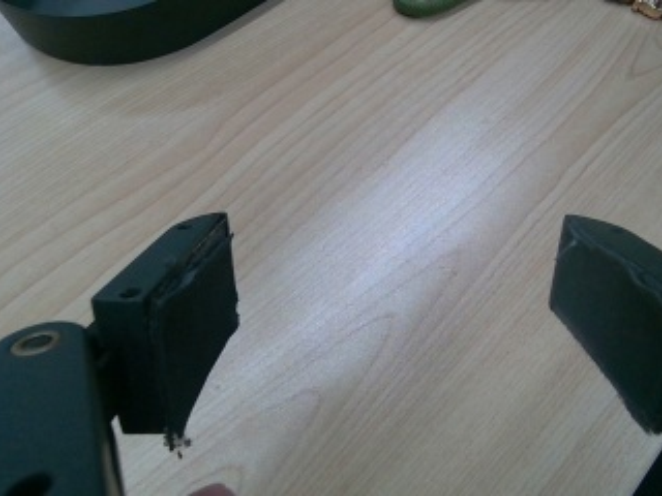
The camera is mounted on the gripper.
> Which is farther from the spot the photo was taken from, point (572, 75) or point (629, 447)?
Point (572, 75)
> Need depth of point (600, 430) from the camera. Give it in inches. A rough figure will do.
About 6 in
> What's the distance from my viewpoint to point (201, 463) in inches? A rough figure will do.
About 6 in
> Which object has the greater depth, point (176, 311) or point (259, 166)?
Point (259, 166)
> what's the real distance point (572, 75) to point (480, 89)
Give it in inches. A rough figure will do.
About 2 in
